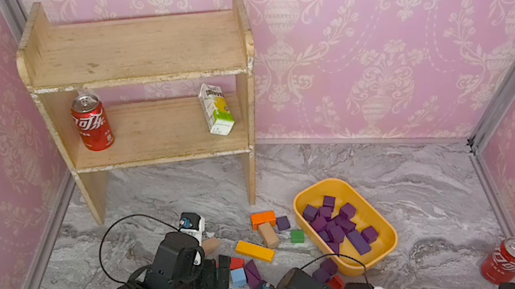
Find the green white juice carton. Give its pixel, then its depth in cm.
(218, 115), 91.2 cm
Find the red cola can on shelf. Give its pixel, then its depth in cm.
(95, 128), 85.8 cm
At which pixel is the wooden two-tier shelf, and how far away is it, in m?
(151, 131), 0.960 m
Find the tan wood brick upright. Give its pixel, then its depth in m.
(267, 232), 1.011 m
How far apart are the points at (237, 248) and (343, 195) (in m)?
0.299
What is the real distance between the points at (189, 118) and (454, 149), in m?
0.774
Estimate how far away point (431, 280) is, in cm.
95.7
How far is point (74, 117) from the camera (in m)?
0.838
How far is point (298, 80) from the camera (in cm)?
109.5
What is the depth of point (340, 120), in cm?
120.8
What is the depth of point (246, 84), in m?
0.790
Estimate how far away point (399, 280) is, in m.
0.955
